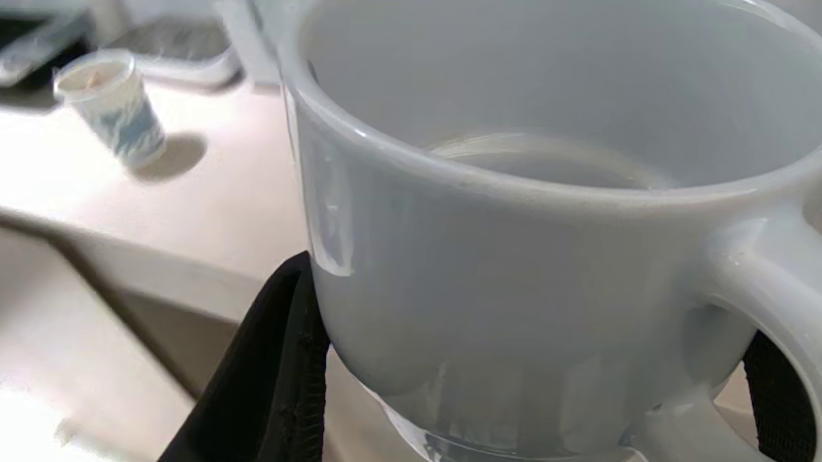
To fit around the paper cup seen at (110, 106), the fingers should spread 6.7 cm.
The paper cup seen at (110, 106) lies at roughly 59.6 cm from the camera.
